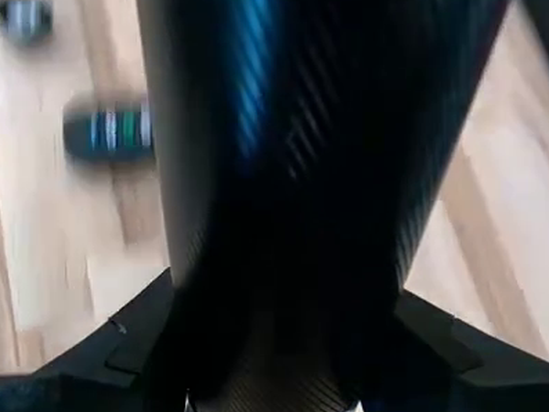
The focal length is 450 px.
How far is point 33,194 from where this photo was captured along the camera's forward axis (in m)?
0.260

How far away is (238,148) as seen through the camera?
0.164 ft

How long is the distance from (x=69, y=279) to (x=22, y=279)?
27mm

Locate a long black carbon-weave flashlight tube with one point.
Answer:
(320,137)

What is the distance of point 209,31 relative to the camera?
0.045 m

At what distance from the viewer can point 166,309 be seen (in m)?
0.076

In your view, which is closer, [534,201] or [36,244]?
[36,244]

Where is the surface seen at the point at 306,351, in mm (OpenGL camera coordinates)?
(5, -22, -69)

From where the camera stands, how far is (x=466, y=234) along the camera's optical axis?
1.005 ft

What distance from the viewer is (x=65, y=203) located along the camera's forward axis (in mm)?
262

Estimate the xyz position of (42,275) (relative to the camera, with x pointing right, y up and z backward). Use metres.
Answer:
(-0.135, -0.041, -0.247)

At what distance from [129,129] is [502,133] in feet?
0.852

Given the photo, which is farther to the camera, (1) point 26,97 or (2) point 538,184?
(2) point 538,184

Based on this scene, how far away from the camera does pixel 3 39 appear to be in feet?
0.944

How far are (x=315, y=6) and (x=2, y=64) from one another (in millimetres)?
314

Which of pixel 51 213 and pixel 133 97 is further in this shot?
pixel 133 97

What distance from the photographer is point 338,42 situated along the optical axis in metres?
0.043
